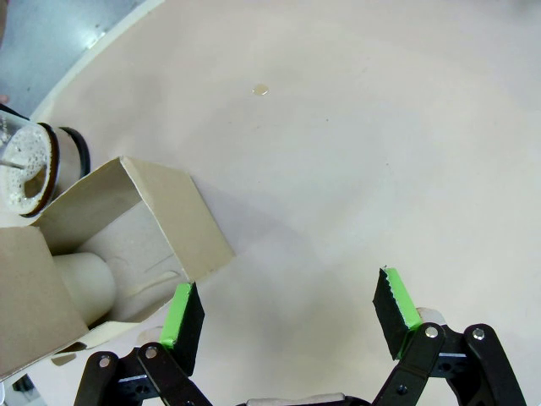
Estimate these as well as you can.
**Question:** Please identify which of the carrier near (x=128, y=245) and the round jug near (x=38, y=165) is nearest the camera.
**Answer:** The nearer one is the round jug.

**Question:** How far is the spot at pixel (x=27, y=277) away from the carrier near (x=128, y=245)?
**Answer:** Somewhere around 11.9 centimetres.

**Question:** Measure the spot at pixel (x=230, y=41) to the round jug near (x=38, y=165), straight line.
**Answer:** ~20.7 centimetres

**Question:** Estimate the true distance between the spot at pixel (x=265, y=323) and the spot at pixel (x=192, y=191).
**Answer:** About 12.2 centimetres apart.

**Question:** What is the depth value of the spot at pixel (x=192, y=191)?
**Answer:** The camera is 23.5 centimetres from the spot at pixel (x=192, y=191).

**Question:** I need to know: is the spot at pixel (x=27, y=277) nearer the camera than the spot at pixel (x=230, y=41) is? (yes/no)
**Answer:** yes

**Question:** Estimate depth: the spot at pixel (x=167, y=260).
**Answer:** Looks like 25.4 centimetres.

